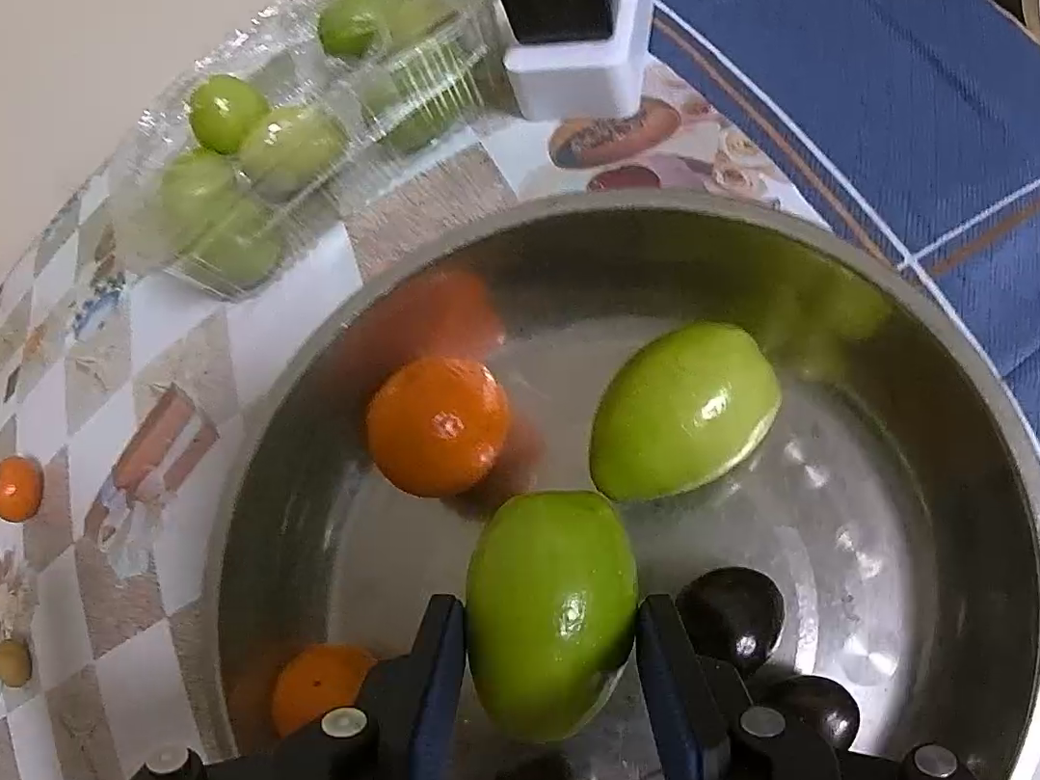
**Tell me if the green fruit is wider than 6 cm. (Y/N)**
N

**Taking depth into account, what's the distance between the steel bowl near (1021, 570) and the blue striped cloth near (915, 88)?**
approx. 19.5 cm

**The blue striped cloth and the steel bowl: which is further from the camera?**
the blue striped cloth

